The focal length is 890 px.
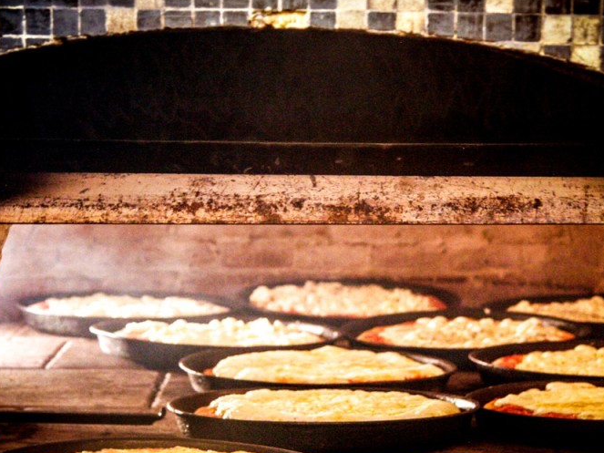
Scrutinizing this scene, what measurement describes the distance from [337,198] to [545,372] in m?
1.66

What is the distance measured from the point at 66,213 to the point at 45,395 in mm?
1550

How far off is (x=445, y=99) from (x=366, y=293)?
305 centimetres

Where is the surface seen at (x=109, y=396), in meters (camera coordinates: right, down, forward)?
(-0.85, 0.75, 3.88)

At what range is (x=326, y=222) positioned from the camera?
103 inches

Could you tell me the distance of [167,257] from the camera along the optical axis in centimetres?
572

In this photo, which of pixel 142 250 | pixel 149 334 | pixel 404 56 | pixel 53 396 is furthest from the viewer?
pixel 142 250

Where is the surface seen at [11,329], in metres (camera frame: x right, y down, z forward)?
(-1.78, 0.63, 5.41)

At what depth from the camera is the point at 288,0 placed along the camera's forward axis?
2.12 metres

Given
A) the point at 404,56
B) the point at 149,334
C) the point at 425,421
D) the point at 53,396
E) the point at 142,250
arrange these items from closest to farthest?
the point at 404,56, the point at 425,421, the point at 53,396, the point at 149,334, the point at 142,250

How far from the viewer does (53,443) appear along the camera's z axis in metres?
2.92

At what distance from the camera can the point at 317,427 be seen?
9.88 feet

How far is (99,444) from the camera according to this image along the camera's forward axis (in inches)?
117

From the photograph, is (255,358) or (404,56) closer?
(404,56)

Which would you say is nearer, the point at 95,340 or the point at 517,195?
the point at 517,195

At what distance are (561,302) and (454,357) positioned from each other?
1.58m

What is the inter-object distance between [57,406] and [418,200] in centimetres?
191

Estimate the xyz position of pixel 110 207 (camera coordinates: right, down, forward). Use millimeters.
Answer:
(-552, -55, 2554)

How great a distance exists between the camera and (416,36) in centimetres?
219

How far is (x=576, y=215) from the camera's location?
8.48 ft

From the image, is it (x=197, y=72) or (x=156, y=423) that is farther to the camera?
(x=156, y=423)

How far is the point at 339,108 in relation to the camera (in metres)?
2.60

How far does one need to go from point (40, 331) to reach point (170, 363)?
1291 mm
